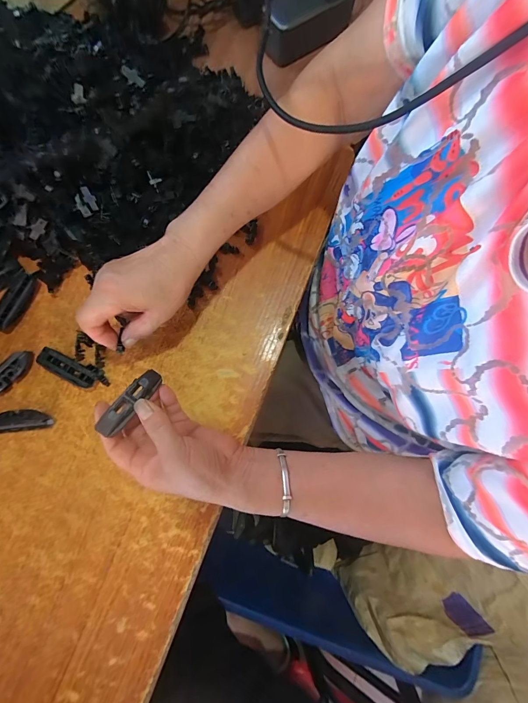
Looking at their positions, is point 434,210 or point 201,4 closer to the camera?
point 434,210

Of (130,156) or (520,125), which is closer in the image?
(520,125)

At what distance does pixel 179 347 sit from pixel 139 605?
0.909ft

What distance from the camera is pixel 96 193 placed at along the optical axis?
0.351 meters

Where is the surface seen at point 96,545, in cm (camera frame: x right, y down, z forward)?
(-18.2, 21.0, 35.0)

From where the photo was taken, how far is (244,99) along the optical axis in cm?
43.5

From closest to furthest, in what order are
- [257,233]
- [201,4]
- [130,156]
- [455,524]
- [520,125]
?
[520,125], [455,524], [130,156], [257,233], [201,4]

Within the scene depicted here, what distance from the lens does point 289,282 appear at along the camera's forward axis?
40.4 centimetres

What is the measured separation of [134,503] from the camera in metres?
0.358

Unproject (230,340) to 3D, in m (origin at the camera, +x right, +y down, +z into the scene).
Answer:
(-0.042, -0.015, 0.388)

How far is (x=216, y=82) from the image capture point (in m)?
0.428

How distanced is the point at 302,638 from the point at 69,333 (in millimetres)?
669

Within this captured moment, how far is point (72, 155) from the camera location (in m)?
0.320

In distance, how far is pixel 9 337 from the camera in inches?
15.08

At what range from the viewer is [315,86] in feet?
0.937

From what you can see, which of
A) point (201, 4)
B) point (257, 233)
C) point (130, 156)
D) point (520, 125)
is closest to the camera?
point (520, 125)

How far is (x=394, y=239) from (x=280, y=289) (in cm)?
16.4

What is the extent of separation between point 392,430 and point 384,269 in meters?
0.226

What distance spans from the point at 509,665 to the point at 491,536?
0.668m

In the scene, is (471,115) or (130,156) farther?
(130,156)

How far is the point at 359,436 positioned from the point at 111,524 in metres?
0.325

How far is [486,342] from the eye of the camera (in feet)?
0.701

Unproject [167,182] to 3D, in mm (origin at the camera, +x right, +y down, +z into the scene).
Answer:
(-115, -201, 371)
